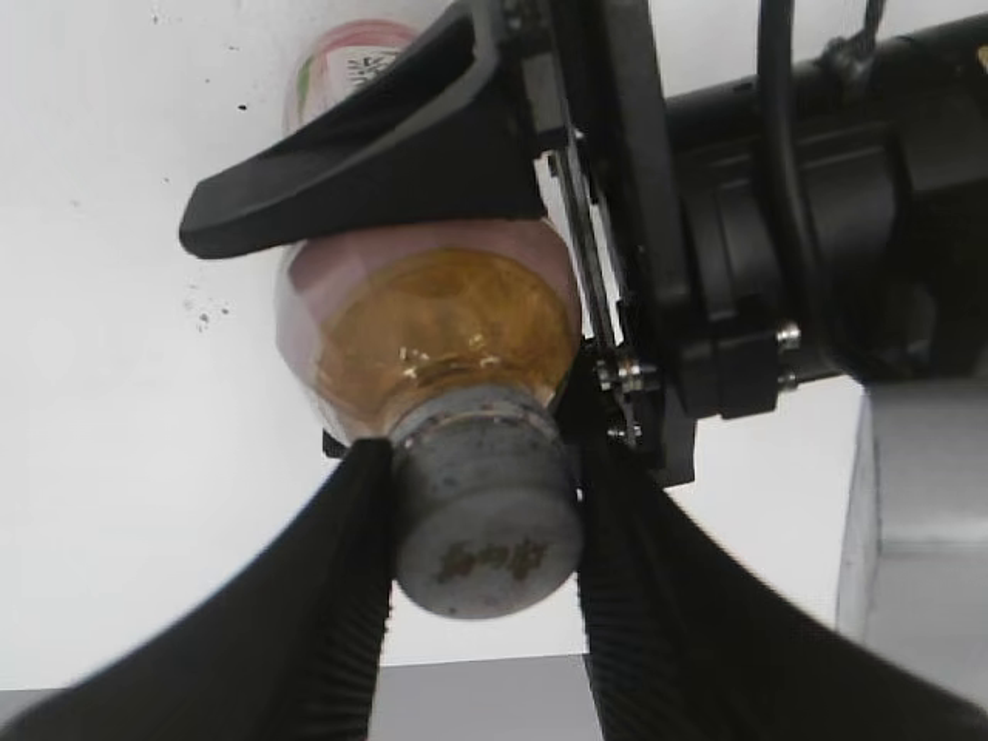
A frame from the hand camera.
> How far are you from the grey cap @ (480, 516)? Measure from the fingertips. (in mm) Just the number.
14
